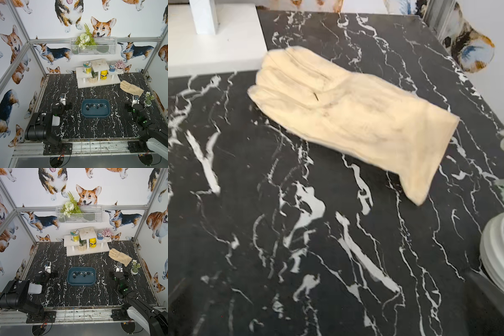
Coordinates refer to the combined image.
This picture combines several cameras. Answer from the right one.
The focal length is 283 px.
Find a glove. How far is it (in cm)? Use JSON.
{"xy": [353, 118], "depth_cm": 32.2}
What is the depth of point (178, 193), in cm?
24.8
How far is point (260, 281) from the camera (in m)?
0.207
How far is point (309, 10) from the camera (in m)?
0.551
